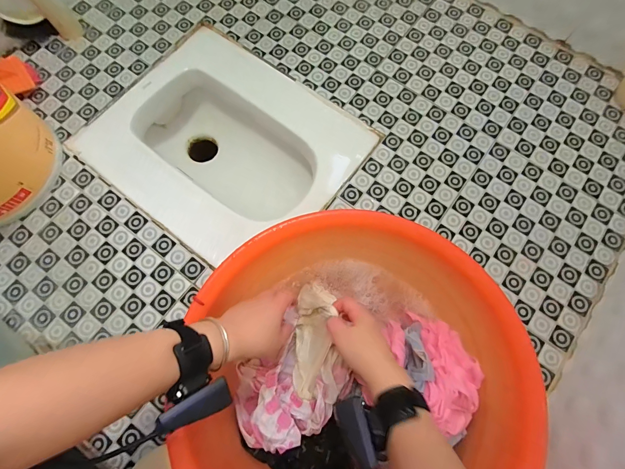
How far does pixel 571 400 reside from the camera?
493 mm

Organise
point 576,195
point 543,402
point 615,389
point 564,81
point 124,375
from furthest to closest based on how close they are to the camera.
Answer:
point 564,81
point 576,195
point 615,389
point 543,402
point 124,375

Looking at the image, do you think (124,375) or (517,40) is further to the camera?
(517,40)

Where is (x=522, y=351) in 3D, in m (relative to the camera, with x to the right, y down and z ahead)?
(0.278, 0.154, 0.422)

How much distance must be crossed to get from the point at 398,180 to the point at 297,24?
1.512 ft

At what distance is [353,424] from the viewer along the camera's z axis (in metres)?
0.346

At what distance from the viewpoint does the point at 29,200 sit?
2.019 feet

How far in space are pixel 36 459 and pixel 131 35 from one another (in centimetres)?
86.1

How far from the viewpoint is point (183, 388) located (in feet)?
1.031

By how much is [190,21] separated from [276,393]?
0.835m

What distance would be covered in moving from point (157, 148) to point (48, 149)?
0.738 feet

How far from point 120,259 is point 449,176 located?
0.668 m

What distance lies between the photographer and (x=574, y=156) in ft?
2.206

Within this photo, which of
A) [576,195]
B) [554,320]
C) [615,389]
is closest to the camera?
[615,389]

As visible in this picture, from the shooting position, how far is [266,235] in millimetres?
470

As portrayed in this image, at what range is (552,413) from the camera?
1.656 feet

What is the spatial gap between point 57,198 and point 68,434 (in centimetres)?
57.5

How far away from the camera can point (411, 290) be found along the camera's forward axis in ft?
1.850

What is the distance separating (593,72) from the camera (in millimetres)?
739

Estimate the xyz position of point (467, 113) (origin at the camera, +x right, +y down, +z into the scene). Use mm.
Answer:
(338, -264, 696)

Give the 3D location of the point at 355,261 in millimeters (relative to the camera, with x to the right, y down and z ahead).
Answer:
(77, 48, 572)

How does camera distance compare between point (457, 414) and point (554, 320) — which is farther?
point (554, 320)

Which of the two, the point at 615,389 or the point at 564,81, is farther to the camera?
the point at 564,81
